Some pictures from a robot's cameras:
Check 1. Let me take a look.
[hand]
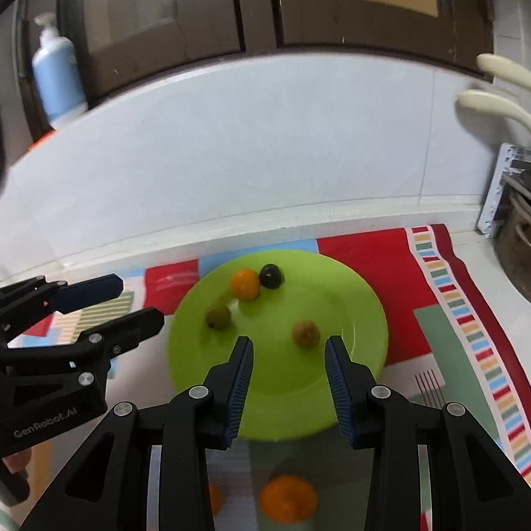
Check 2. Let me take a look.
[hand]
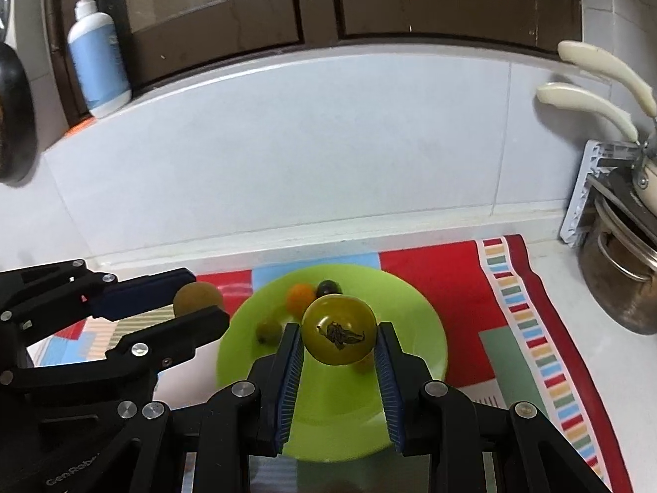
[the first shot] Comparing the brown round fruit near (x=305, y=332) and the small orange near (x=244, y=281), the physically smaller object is the brown round fruit.
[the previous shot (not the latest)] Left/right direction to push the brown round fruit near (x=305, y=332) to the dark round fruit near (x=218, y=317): left.
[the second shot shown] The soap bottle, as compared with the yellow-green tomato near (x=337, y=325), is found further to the left in the image.
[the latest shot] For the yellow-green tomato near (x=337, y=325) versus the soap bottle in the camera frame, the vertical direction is down.
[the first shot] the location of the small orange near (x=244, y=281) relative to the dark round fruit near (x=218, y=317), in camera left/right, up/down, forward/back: 0.9 in to the right, 1.4 in up and 0.9 in forward
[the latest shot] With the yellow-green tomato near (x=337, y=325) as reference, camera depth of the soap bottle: farther.
